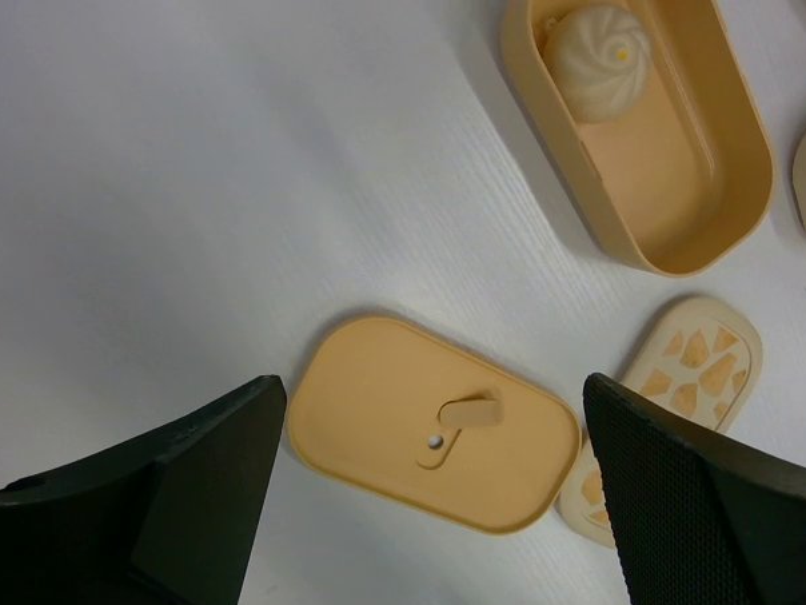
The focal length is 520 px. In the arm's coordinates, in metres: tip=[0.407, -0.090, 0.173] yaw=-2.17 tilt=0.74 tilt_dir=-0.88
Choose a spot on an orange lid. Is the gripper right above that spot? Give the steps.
Orange lid: pixel (396, 414)
Where the gripper would land: (367, 311)
Error right in the image ≈ 0.016 m
Error up in the image ≈ -0.062 m
Image right, in the arm's axes = (cos(yaw), sin(yaw)) = (cos(-2.17), sin(-2.17)) = (-0.564, -0.826)
Image up, in the arm's axes = (-sin(yaw), cos(yaw)) = (0.826, -0.564)
Move = error right · image right + error up · image up = 0.016 · (-0.564, -0.826) + (-0.062) · (0.826, -0.564) = (-0.060, 0.022) m
Target = tip + move = (0.407, -0.090) + (-0.060, 0.022) = (0.347, -0.068) m
Length of the move = √((-0.060)² + 0.022²) = 0.064 m
Lined up (within 0.02 m)? 0.064 ≥ 0.02, so no
